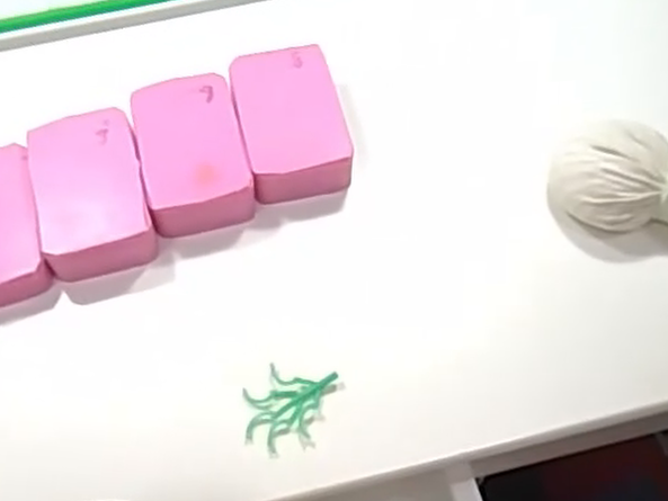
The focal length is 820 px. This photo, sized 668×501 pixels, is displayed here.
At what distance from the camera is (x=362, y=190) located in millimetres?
373

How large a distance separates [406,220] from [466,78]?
91mm

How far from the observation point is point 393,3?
0.427 m

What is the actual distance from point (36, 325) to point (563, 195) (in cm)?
22.9

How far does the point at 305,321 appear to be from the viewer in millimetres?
338

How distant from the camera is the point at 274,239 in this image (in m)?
0.358

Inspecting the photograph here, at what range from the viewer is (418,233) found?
14.34 inches

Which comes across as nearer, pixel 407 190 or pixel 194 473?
pixel 194 473

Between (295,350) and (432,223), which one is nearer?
(295,350)

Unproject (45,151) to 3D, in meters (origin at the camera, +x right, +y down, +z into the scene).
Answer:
(-0.126, -0.043, 0.350)

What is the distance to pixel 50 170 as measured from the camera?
1.129 feet

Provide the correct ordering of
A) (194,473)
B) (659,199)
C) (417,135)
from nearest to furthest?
1. (194,473)
2. (659,199)
3. (417,135)

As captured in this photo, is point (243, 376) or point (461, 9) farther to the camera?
point (461, 9)

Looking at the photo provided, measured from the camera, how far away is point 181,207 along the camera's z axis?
0.343 metres

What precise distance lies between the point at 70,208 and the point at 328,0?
0.598ft

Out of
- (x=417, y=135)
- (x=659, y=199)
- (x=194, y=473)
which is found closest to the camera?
(x=194, y=473)

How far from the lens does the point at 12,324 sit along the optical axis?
33.8cm

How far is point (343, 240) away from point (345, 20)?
5.17 inches

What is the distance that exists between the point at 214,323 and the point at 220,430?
44 millimetres

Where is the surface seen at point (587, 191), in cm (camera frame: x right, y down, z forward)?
(10.5, -2.5, 34.8)

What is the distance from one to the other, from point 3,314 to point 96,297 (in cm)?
3.9

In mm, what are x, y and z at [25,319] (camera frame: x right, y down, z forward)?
(-130, 29, 339)

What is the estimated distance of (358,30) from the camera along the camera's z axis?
16.54 inches
